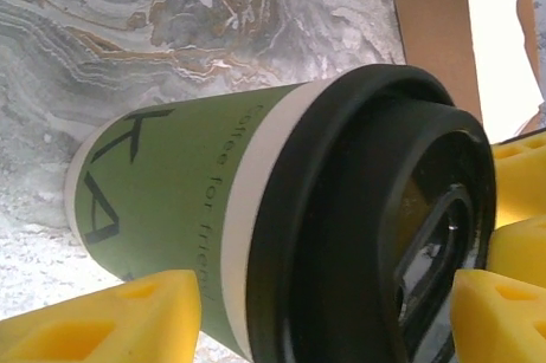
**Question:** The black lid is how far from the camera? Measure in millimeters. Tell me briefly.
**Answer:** Roughly 80 mm.

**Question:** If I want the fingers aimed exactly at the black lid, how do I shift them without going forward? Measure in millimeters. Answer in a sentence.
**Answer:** You'd go 9 mm right and 24 mm up.

